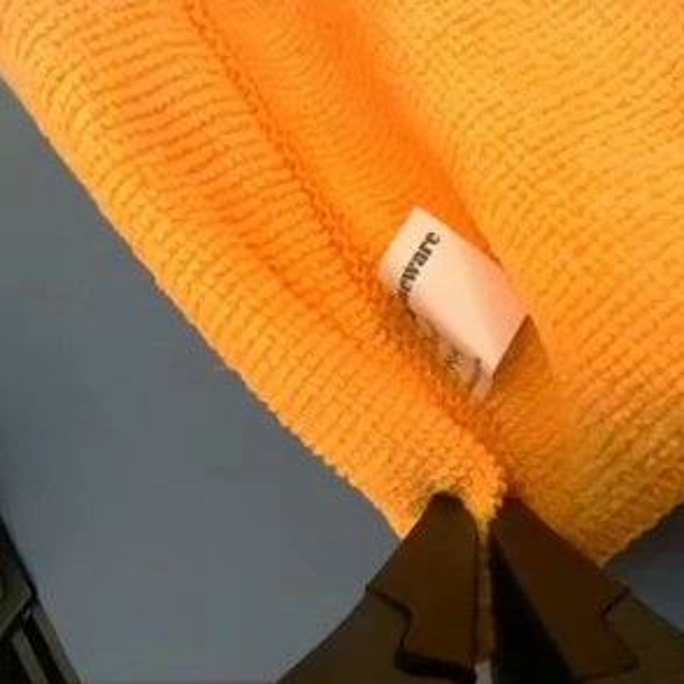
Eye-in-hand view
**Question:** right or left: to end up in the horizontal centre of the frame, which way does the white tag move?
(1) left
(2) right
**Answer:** (1)

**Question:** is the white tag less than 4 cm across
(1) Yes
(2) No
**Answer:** (1)

